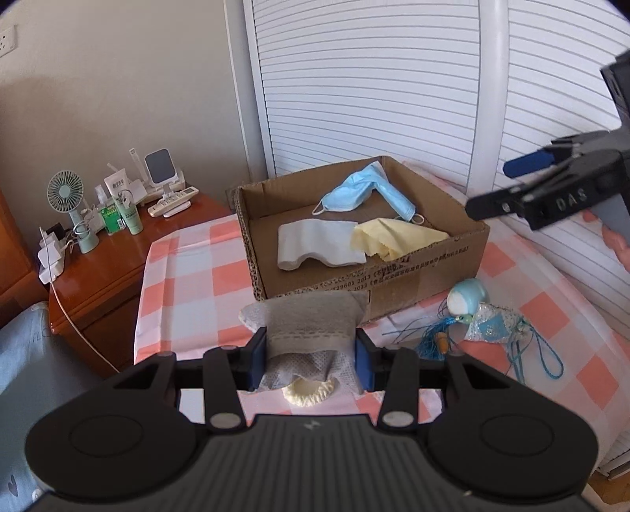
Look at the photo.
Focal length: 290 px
The camera sees pixel (166, 446) at a depth of 4.9cm.
In this photo, of pixel (473, 83) and pixel (254, 71), the one closer to the camera is pixel (473, 83).
A straight line from pixel (166, 446) to pixel (417, 237) would be 35.3cm long.
From the viewpoint of this photo, pixel (229, 46) is 75.1cm away.
From where the picture was taken, pixel (260, 266) is about 36.2cm away.
